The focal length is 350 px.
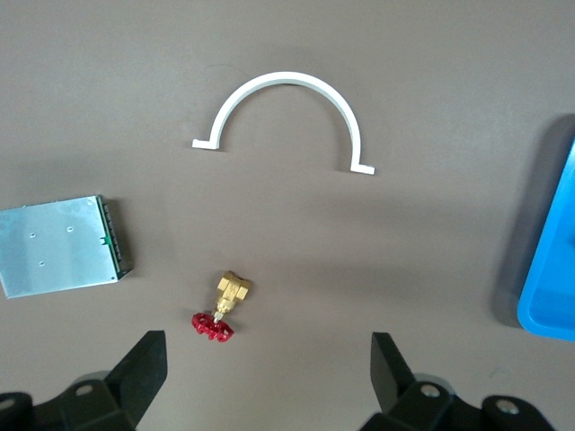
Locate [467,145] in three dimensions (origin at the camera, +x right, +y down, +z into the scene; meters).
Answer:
(0.203, -0.084, 0.396)

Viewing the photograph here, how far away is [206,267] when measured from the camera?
1.384 feet

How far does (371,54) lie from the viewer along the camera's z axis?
0.375 metres

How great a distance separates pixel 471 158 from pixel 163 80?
1.174 feet

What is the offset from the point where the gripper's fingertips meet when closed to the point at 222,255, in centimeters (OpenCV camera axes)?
(-7.1, -1.9, 25.5)

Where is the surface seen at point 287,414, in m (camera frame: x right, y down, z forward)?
(-0.004, 0.262, 0.465)

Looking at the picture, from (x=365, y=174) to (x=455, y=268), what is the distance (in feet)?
0.537

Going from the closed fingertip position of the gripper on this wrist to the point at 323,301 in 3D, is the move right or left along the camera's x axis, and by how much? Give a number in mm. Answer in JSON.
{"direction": "right", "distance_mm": 52}

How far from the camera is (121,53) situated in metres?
0.372

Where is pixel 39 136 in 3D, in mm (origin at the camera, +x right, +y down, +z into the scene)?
(-282, -93, 388)

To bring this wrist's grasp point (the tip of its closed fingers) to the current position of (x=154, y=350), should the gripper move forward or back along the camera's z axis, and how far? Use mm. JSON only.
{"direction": "back", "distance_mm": 25}

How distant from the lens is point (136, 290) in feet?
1.400

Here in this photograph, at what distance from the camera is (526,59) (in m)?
0.378

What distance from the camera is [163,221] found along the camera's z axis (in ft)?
1.345

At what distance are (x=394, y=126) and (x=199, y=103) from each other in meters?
0.219

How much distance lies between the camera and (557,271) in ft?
1.400

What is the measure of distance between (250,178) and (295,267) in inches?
4.70

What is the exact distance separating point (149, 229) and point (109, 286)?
0.300ft

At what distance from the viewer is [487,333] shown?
1.459ft

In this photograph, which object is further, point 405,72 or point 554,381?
point 554,381

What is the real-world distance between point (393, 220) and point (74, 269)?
0.367 meters

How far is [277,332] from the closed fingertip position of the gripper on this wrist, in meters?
0.288

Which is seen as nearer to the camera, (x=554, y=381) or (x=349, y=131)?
(x=349, y=131)

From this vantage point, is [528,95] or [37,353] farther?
[37,353]

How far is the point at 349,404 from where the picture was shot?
0.463m
